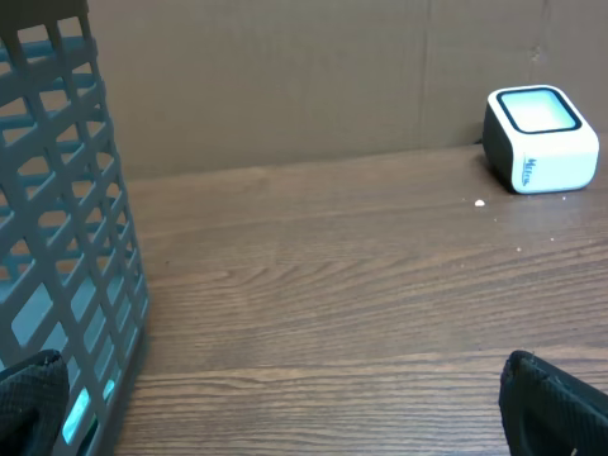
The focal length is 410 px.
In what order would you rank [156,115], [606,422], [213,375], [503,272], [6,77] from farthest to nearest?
[156,115] → [503,272] → [213,375] → [6,77] → [606,422]

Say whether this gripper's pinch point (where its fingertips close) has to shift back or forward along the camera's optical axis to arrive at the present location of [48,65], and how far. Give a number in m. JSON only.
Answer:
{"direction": "forward", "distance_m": 0.082}

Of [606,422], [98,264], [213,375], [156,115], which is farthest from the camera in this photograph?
[156,115]

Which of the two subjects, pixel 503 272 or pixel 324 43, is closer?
pixel 503 272

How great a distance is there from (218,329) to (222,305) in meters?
0.029

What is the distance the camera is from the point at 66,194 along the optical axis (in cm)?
18.8

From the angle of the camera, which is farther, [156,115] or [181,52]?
[156,115]

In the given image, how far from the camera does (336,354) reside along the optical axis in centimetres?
31.2

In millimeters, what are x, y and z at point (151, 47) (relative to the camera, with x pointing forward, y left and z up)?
(553, 211, 249)

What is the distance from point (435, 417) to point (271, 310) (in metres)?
0.153

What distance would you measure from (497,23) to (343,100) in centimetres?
21.5

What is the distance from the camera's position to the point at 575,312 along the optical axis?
33.0 centimetres

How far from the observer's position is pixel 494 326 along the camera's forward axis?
0.324 m

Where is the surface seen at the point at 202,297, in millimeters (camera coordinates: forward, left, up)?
(380, 96, -65)

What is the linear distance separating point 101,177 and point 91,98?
44 mm

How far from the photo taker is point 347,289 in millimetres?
375

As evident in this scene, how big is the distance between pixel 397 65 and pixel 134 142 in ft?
1.321

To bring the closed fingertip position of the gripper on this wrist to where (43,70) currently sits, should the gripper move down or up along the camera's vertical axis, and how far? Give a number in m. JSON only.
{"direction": "up", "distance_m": 0.104}

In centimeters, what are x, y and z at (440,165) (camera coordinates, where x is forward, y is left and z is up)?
(57.3, -18.5, 8.5)

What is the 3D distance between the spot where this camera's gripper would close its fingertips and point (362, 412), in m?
0.200

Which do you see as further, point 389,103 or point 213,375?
point 389,103

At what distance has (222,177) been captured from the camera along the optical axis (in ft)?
1.982

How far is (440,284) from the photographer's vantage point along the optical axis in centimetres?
37.0

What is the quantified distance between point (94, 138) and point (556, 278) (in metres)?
0.375

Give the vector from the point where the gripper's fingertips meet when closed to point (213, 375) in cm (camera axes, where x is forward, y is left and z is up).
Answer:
(20.9, 6.1, -7.7)

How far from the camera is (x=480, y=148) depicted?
2.000 ft

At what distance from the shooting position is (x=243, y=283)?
0.394 meters
